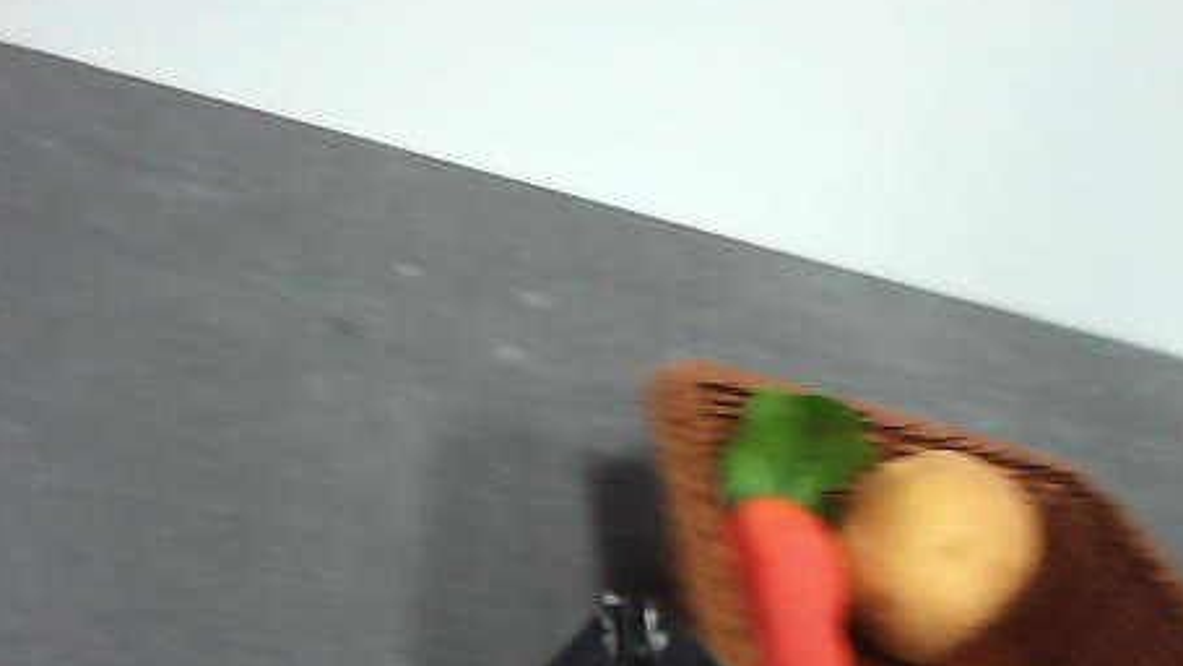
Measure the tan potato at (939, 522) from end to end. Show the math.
Physical size ~ 6.3 cm
Edges: (928, 454), (961, 644)
Size in the image = sqrt((961 - 928)**2 + (644 - 454)**2) = 193 px
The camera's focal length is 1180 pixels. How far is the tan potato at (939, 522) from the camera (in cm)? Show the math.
Depth = focal length * physical size / size in the image = 1180 * 6.3 / 193 = 38.5 cm
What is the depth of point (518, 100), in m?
0.730
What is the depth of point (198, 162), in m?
0.606
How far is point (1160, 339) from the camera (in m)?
0.925
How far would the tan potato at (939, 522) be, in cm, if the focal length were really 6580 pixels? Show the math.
Depth = focal length * physical size / size in the image = 6580 * 6.3 / 193 = 214.8 cm
